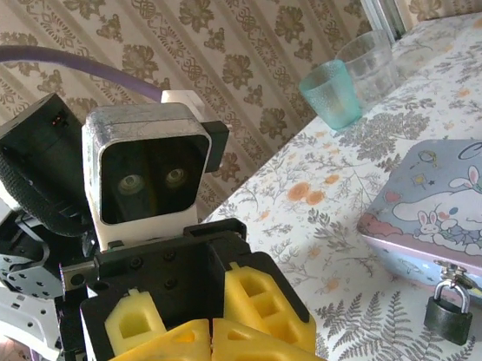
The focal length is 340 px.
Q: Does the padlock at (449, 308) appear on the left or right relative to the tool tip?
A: Right
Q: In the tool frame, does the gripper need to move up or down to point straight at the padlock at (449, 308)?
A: Down
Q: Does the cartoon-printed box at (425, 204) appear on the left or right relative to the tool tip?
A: Right
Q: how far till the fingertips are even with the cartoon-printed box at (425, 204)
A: 20.2 centimeters
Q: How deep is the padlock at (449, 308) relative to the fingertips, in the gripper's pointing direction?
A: 14.3 centimeters
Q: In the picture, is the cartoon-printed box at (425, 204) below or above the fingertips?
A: Above
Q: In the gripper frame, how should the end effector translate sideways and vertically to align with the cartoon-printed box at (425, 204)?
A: Right by 19.5 centimeters, then down by 5.2 centimeters
